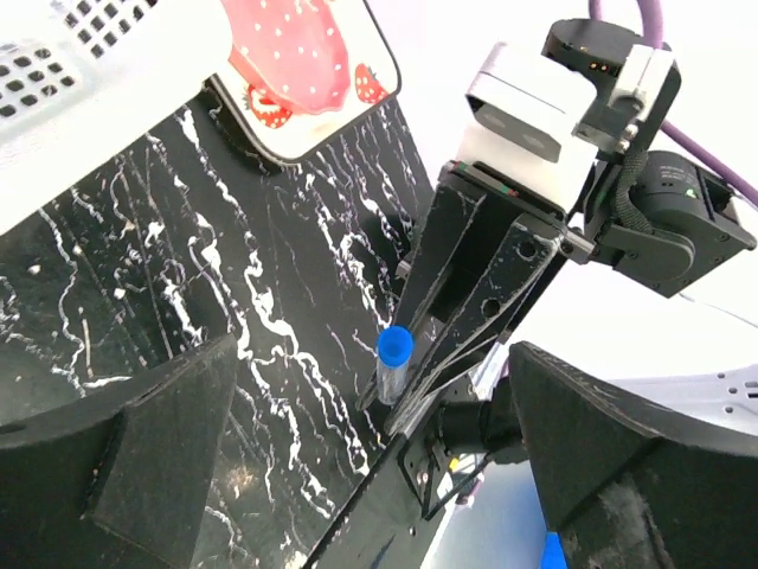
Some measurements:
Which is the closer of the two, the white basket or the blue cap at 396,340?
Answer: The blue cap
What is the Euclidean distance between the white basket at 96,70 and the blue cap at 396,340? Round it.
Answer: 31 cm
